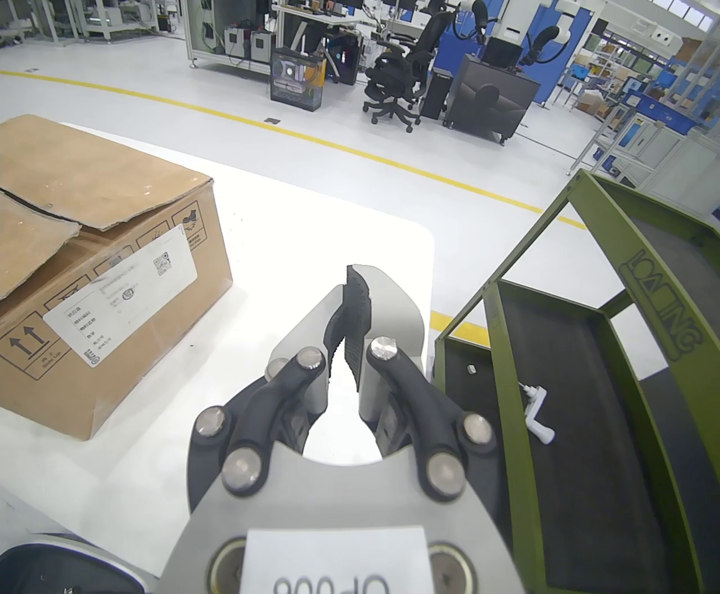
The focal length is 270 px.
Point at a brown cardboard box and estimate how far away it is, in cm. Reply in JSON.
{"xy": [83, 201], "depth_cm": 21.1}
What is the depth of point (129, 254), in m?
0.219
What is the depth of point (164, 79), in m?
2.477
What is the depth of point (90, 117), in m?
1.823
